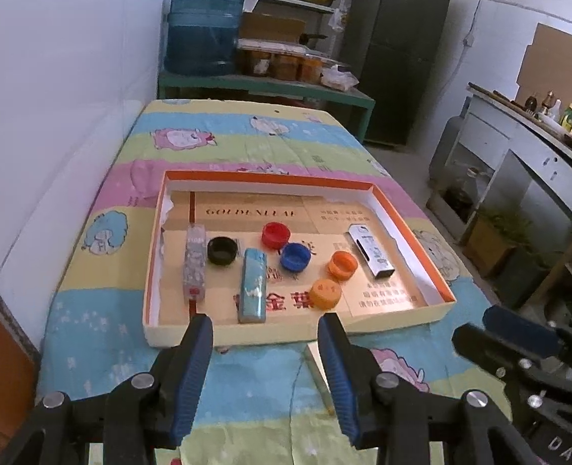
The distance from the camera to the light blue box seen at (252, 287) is 27 cm.
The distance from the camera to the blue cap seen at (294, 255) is 32 cm.
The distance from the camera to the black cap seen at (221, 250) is 31 cm.
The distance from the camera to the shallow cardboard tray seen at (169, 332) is 20 cm.
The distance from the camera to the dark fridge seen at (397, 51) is 180 cm.
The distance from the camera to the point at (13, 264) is 16 cm.
